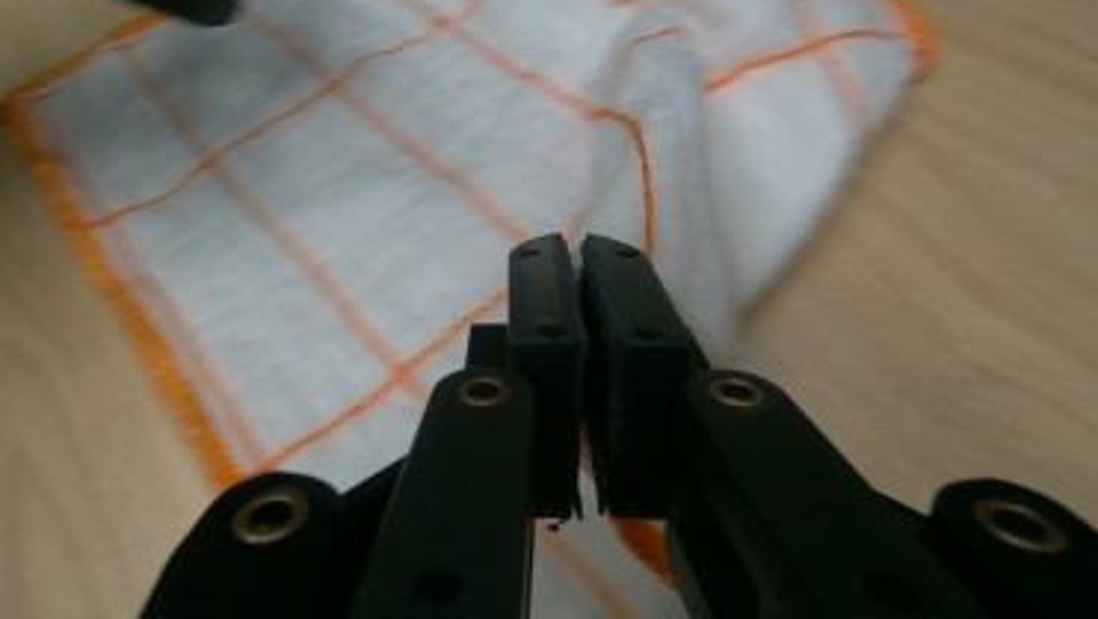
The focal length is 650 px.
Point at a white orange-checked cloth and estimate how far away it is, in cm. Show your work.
Position in the image: (371, 131)
Endpoints: (108, 290), (905, 4)
Size in pixels = sqrt((905 - 108)^2 + (290 - 4)^2) = 847 px
Physical size ≈ 24.8 cm
Depth = focal length * physical size / size in pixels = 650 * 24.8 / 847 = 19.0 cm
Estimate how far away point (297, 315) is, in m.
0.162
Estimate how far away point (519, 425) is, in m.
0.066
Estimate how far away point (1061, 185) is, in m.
0.153
